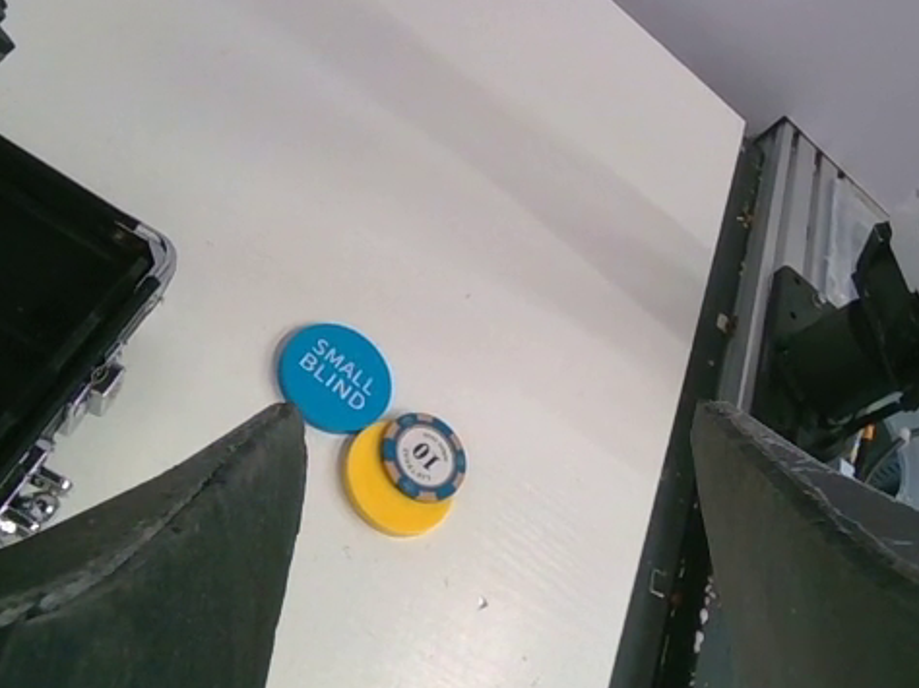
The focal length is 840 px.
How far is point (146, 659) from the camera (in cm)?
8.3
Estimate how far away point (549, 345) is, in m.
0.444
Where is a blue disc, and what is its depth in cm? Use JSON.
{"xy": [330, 367], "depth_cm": 35.4}
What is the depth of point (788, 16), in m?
0.701
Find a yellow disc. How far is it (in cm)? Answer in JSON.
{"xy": [404, 516], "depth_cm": 34.0}
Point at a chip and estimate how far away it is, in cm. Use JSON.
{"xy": [421, 452], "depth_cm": 35.5}
